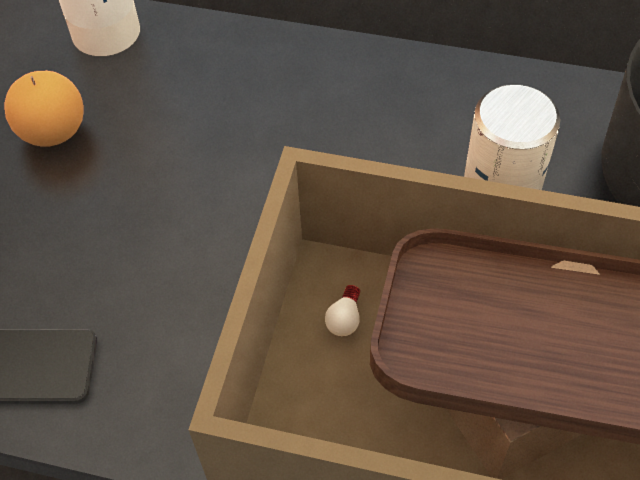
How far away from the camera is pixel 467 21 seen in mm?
1301

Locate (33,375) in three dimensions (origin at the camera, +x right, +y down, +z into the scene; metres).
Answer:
(-0.245, 0.116, 0.800)

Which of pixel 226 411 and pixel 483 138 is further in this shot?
pixel 483 138

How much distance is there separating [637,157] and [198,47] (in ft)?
1.568

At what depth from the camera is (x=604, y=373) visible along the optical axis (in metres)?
0.665

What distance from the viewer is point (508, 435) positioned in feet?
2.210

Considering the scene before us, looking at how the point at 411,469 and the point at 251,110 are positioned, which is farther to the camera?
the point at 251,110

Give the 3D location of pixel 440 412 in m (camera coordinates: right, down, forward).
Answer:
(0.100, 0.143, 0.777)

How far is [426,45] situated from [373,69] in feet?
0.222

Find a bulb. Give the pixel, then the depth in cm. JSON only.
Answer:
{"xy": [344, 313], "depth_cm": 79.8}

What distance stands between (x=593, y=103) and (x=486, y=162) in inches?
7.98

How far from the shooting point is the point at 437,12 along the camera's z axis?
130.1cm

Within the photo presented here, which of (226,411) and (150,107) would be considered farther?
(150,107)

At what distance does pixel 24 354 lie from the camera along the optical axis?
2.663ft

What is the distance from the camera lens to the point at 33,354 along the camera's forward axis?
811 millimetres

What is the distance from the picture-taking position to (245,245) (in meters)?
0.878

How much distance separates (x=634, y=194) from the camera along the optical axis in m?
0.862

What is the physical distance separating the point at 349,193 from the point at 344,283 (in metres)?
0.093
